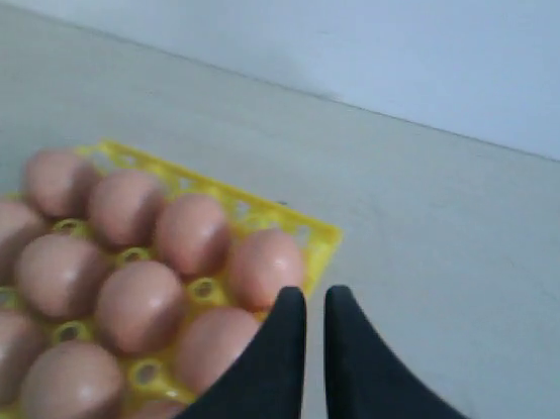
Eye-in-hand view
Before I do anything, I need to know how wide the speckled brown egg at 126,201 is. Answer: 4.2 centimeters
I'd like the distance from the camera to the speckled brown egg at 126,201. Answer: 28.3 centimeters
